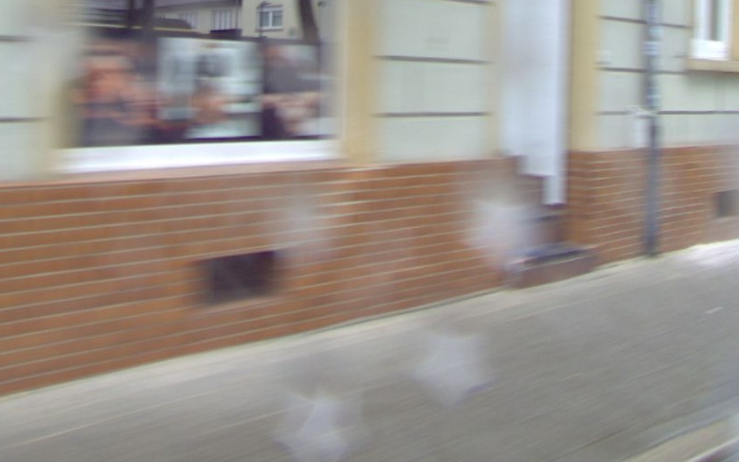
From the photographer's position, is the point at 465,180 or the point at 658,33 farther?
the point at 658,33

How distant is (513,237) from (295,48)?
2.06 metres

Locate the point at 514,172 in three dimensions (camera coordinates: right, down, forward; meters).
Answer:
(0.98, -0.39, 6.57)

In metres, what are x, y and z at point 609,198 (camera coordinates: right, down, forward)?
(1.78, -0.25, 7.26)

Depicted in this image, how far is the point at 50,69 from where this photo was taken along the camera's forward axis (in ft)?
13.0

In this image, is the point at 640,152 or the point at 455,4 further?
the point at 640,152

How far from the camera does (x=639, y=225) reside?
7.67 metres

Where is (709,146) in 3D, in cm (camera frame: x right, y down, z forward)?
(292, -71, 841)

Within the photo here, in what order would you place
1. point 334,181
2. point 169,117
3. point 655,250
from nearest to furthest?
point 169,117 → point 334,181 → point 655,250

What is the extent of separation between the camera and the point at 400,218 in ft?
18.4

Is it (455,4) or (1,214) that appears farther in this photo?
(455,4)

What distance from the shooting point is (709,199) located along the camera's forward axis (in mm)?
8470

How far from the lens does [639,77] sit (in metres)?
7.62

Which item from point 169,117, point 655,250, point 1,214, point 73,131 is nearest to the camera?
point 1,214

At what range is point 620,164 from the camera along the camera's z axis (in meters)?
7.33

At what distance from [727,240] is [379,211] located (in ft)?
14.5

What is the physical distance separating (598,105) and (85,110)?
14.0 ft

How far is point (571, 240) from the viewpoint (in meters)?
7.15

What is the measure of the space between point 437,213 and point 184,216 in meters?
1.89

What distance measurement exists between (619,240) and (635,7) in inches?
69.3

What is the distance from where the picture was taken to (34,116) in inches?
155

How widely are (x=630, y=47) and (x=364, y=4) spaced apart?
2960 millimetres

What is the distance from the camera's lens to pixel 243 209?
4722 millimetres
